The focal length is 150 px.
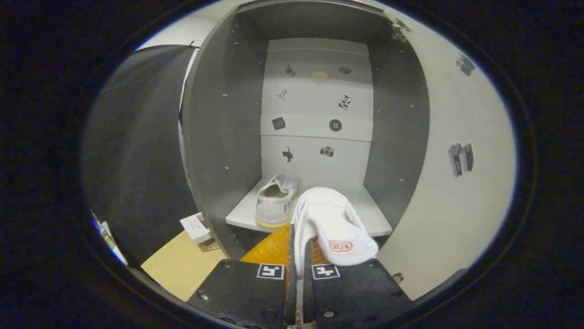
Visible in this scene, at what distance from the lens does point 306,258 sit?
8.0cm

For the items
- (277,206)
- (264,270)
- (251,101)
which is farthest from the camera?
(251,101)

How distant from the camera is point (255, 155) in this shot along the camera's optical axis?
0.422 metres

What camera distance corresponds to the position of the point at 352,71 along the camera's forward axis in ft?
1.147

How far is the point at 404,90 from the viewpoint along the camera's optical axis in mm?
189

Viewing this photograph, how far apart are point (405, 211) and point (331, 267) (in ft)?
0.702

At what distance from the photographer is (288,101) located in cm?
40.7

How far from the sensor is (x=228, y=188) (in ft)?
0.937

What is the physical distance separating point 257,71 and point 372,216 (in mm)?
528

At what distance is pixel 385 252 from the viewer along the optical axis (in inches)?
8.05

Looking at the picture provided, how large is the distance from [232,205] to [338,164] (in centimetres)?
32.9

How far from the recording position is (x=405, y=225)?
0.581 ft

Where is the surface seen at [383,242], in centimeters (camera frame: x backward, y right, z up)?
(-22.1, 18.1, -18.1)

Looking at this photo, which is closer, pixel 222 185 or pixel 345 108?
pixel 222 185

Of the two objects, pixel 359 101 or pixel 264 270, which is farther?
pixel 359 101

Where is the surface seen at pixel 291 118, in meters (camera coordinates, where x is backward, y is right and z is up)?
(-0.420, -0.014, 0.165)

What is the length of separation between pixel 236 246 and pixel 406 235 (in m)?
0.377

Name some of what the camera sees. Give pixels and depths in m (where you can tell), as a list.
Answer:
- shoe cabinet [219,137]: 0.241 m
- wooden floor [182,265]
- bottom shelf [369,205]: 0.322 m
- small white box [195,227]: 0.421 m
